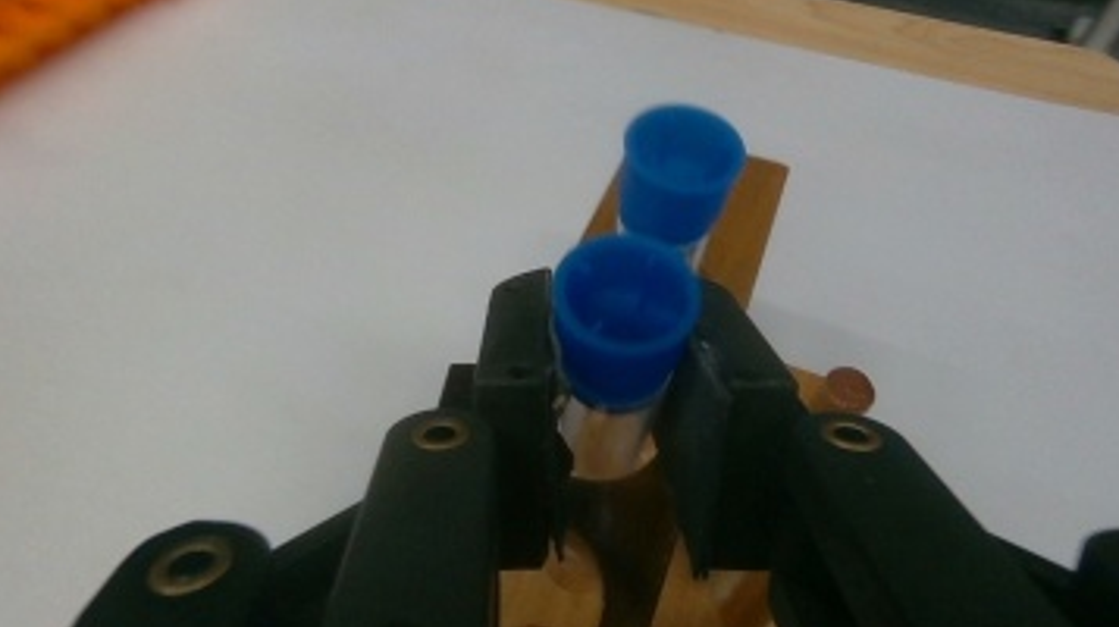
Question: Please tell me the depth of the blue cap at (625, 280) as seen from the camera. [inches] Roughly is fine.
Answer: 3 inches.

Question: 1.5 inches: is the blue cap at (625, 280) wider than that?
Answer: No.

